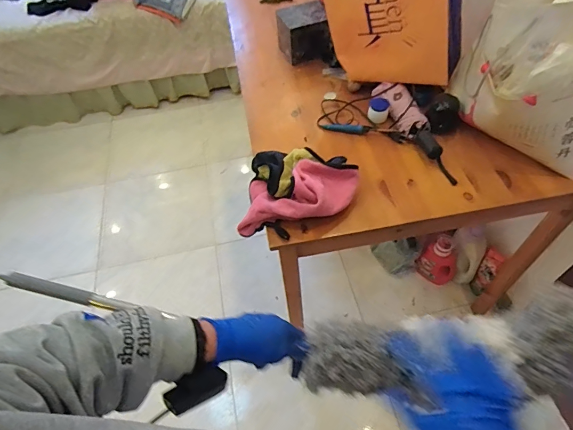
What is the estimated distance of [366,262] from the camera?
148.8 cm

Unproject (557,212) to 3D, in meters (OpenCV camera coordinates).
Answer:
(0.629, -0.004, 0.869)

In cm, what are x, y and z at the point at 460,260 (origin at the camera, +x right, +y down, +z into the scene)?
(61.9, 16.2, 132.8)

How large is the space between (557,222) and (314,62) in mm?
752

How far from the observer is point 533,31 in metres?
0.678

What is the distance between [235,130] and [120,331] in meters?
1.728

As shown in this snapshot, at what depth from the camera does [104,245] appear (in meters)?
1.756

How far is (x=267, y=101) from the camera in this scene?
3.314 ft

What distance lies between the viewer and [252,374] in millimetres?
1300

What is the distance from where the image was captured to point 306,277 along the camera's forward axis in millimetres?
1499

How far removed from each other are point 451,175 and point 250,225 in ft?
1.423

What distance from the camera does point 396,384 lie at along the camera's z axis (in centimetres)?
46.0

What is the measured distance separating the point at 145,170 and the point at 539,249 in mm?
1565

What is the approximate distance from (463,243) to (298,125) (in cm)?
75.3

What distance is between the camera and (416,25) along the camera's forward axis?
0.803 meters

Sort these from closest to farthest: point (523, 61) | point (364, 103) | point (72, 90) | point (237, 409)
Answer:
point (523, 61), point (364, 103), point (237, 409), point (72, 90)

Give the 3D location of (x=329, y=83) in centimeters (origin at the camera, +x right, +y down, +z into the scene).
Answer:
(11.8, -35.4, 103.5)

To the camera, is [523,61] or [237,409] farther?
[237,409]

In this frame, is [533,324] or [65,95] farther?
[65,95]

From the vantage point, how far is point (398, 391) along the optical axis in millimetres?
461

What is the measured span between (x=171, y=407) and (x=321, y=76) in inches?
35.81

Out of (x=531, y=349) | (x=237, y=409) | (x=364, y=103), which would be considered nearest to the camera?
(x=531, y=349)

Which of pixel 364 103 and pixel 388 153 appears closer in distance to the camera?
pixel 388 153
